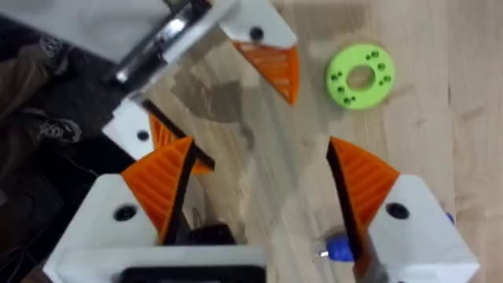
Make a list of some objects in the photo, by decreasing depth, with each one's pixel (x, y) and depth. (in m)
1. black plastic part: [218, 234], 0.486 m
2. blue screwdriver: [338, 249], 0.475 m
3. green plastic ring: [375, 56], 0.371 m
4. black plastic part: [149, 105], 0.250 m
5. black plastic part: [332, 158], 0.130 m
6. black plastic part: [170, 237], 0.092 m

